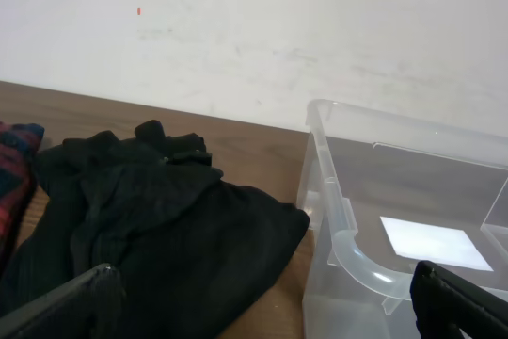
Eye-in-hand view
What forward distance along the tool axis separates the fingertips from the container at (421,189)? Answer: About 30.0 centimetres
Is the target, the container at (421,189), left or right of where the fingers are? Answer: Right
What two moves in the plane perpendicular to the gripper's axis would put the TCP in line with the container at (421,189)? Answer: Right 22.7 centimetres; down 13.9 centimetres
